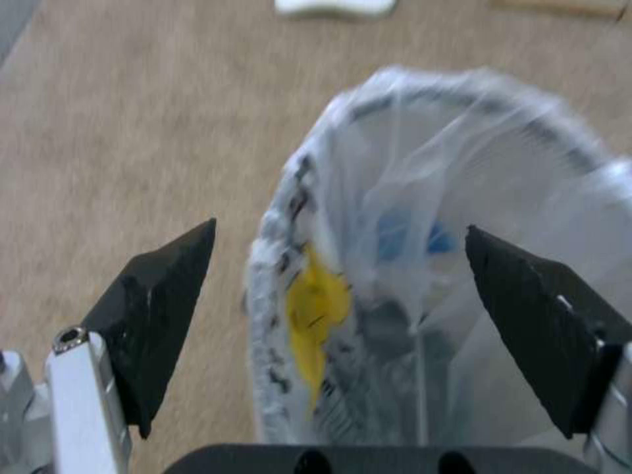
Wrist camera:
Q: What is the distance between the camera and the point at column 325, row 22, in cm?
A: 64.7
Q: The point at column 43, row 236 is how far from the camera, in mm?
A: 497
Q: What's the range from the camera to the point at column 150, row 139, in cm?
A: 55.7
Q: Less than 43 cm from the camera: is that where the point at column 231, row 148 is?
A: No
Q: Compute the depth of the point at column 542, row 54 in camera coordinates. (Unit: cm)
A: 57.3
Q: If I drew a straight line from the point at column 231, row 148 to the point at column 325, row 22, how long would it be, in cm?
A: 28.9
